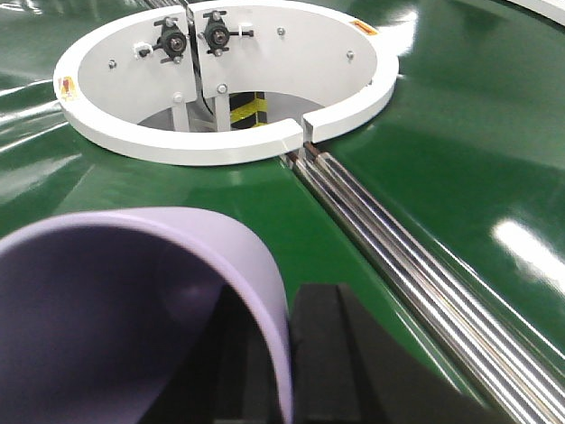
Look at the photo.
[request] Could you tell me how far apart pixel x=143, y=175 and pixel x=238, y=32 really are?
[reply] 0.570 meters
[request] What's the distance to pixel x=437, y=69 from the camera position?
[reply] 0.906 meters
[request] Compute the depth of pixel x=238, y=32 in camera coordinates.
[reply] 1.061 meters
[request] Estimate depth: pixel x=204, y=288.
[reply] 0.184 meters
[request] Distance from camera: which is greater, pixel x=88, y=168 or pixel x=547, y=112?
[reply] pixel x=547, y=112
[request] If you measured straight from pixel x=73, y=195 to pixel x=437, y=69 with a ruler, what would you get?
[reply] 0.721 meters
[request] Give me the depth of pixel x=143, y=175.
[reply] 0.647 meters
